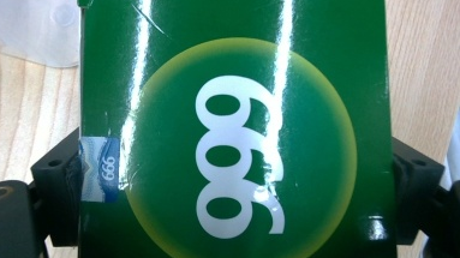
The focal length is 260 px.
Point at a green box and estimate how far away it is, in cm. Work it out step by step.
Pixel: (236, 141)
Edges: (82, 135), (389, 135)
Apparent span = 389 − 82 = 307 px
Physical span ≈ 8.1 cm
Distance from the camera = focal length × physical span ÷ apparent span = 260 × 8.1 ÷ 307 = 6.9 cm
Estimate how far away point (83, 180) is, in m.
0.069
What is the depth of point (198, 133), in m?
0.068
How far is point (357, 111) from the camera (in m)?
0.068
